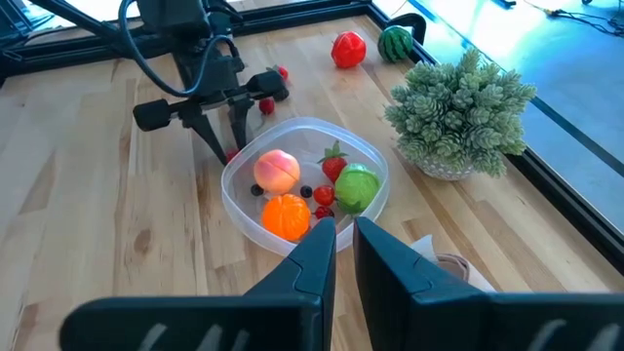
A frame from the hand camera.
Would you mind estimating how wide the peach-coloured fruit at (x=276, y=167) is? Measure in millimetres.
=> 53
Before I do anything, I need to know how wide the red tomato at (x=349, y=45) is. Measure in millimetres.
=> 62
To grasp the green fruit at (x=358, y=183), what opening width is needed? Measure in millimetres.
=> 48
